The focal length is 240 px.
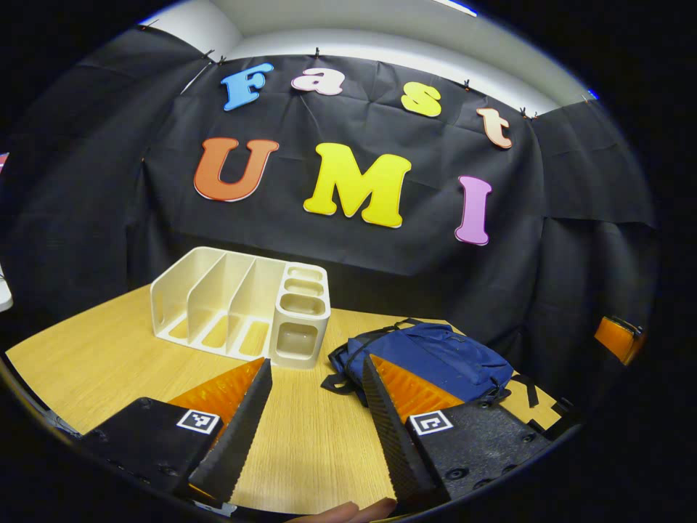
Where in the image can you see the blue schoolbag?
[434,356]

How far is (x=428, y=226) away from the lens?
75.7cm

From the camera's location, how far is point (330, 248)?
772 millimetres

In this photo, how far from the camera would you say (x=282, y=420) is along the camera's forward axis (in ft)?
0.816

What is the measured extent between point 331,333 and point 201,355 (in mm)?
336

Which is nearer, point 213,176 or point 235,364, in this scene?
point 235,364

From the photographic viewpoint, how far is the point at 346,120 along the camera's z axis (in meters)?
0.704

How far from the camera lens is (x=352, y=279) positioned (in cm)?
78.5

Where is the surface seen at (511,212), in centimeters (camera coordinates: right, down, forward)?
(63.3, -21.2, 70.1)

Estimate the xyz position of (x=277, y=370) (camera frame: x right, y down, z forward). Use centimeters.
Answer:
(-12.7, 23.2, 36.8)

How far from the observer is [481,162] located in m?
0.710

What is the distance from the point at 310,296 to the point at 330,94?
87.9 cm

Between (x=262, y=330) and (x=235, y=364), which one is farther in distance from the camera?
(x=262, y=330)

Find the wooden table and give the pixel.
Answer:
(100, 356)

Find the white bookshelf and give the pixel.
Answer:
(242,309)

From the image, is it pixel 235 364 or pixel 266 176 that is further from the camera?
pixel 266 176

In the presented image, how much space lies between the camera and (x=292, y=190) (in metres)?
0.732

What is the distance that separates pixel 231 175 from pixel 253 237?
276mm

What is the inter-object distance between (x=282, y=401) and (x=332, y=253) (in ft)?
1.839

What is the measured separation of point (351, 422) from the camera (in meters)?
0.278
